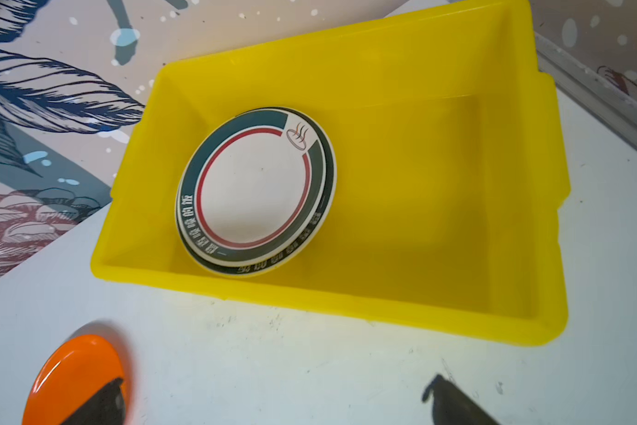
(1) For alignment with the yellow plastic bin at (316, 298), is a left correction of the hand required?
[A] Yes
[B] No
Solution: [B]
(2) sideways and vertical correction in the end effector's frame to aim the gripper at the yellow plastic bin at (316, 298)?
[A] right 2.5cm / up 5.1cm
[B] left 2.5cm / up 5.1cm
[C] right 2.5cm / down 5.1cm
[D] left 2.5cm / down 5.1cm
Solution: [C]
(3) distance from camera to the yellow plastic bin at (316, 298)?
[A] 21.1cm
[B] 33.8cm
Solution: [A]
